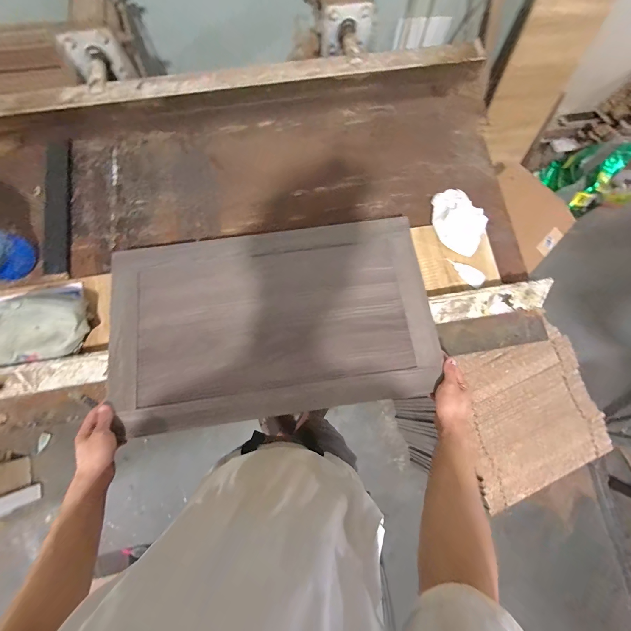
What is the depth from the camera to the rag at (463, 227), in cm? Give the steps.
Opposite edges: (459, 189), (459, 255)
Real span across the view ≈ 15.7 cm
Apparent span = 255 - 189 = 66 px
Focal length ≈ 290 px
Depth = focal length × real span / apparent span = 290 × 15.7 / 66 = 69.0 cm
